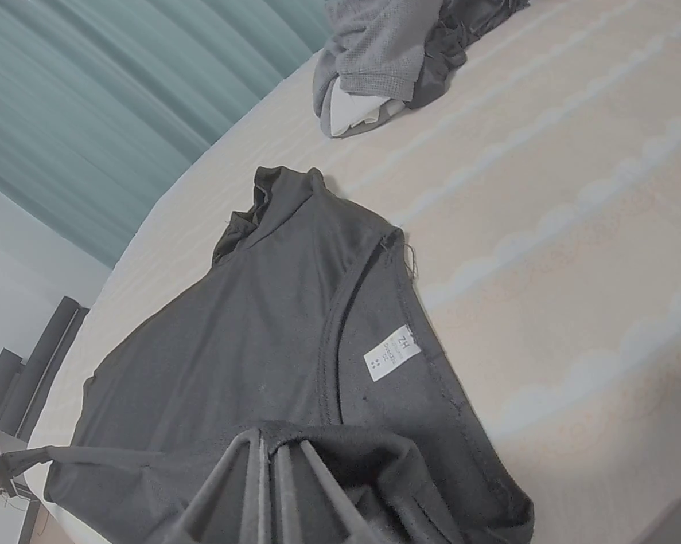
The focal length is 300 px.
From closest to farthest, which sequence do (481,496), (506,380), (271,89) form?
1. (481,496)
2. (506,380)
3. (271,89)

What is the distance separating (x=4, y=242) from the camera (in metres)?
1.39

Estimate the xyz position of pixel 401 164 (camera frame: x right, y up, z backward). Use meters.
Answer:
(0.059, 0.097, -0.270)

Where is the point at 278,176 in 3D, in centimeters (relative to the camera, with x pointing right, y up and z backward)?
(-8.4, 13.6, -40.4)

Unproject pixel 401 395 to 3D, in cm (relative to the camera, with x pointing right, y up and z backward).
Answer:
(3.3, -6.3, -15.0)

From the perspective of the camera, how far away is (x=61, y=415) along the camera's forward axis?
0.48 m

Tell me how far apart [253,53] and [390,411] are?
1620mm

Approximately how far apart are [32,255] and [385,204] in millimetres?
2852

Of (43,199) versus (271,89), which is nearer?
(271,89)

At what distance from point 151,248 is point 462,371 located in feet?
2.94

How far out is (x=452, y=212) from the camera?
0.670 ft

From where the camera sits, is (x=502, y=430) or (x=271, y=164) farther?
(x=271, y=164)

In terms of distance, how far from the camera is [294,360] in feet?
0.67

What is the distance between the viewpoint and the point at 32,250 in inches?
62.71

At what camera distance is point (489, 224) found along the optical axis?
7.17 inches

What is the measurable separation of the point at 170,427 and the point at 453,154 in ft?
1.15

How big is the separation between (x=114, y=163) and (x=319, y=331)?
208.9cm

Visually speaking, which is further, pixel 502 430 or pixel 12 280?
pixel 12 280

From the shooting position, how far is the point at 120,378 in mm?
364

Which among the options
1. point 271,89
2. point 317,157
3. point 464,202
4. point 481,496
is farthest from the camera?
point 271,89

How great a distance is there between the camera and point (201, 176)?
3.005 feet

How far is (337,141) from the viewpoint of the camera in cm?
38.3

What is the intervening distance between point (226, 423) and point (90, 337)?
0.82m
